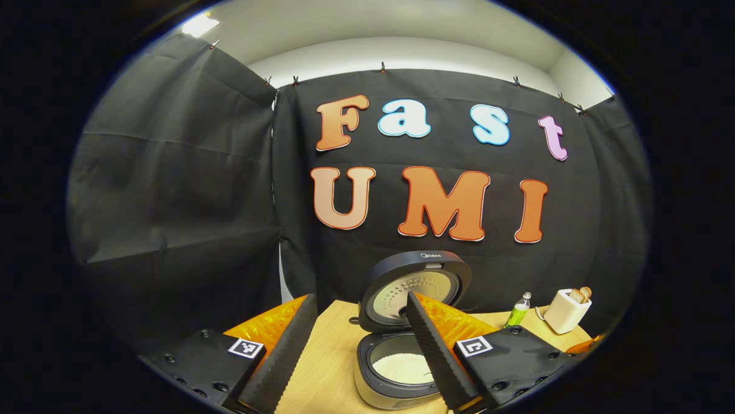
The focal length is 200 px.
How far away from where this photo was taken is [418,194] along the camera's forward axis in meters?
0.785

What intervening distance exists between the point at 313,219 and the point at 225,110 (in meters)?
0.760

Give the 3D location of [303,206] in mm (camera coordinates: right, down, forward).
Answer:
(-330, -5, 981)

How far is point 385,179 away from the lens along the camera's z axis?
821 mm

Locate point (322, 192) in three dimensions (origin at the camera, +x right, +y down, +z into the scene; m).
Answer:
(-0.212, -0.077, 0.914)

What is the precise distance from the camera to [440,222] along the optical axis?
0.762 metres

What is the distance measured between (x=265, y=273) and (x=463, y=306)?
3.281 ft

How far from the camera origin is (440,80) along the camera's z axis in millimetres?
779

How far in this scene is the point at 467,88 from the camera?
29.32 inches

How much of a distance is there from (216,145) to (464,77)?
4.159 ft

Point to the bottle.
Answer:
[520,309]

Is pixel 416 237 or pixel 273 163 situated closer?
pixel 416 237

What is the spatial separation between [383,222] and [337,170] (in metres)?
0.345

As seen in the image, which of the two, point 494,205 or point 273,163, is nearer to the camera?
point 494,205

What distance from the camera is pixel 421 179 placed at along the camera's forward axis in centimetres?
78.4

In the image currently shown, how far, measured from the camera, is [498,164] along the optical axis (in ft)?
2.335

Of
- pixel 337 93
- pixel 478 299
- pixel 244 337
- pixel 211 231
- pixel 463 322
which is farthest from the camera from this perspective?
pixel 337 93

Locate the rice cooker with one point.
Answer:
(394, 382)

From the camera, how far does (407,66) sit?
2.715ft
